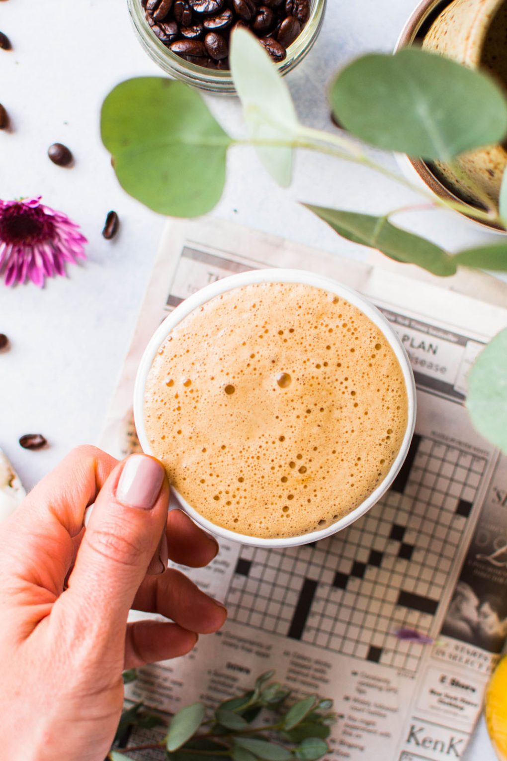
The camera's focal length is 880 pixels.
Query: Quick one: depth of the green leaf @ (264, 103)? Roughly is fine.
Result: About 8 in from the camera.
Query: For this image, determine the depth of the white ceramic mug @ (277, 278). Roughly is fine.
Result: About 12 in from the camera.
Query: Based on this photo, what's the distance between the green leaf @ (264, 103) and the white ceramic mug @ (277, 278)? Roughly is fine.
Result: Close to 4 in.
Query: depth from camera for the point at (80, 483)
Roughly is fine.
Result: Around 13 in.
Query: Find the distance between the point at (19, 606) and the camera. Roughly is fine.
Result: Around 11 in.
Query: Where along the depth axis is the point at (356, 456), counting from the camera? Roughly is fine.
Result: The depth is 12 in.
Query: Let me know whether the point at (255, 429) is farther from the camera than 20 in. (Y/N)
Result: N
